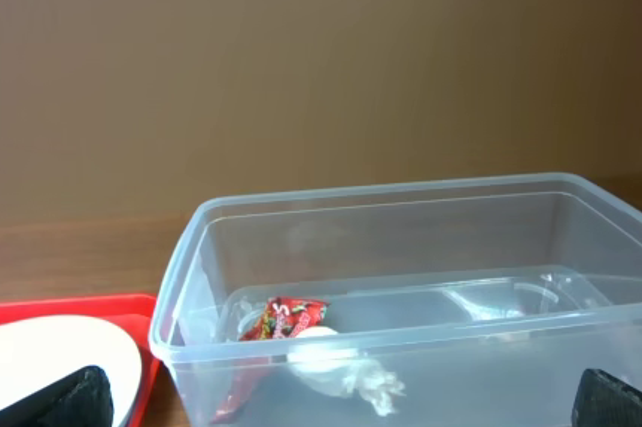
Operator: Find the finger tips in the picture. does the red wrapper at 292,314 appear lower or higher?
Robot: higher
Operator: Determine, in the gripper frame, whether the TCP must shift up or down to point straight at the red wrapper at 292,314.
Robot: down
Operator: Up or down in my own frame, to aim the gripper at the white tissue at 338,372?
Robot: down
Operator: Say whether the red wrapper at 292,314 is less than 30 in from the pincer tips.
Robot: yes
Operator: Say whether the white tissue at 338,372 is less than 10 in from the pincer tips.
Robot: yes
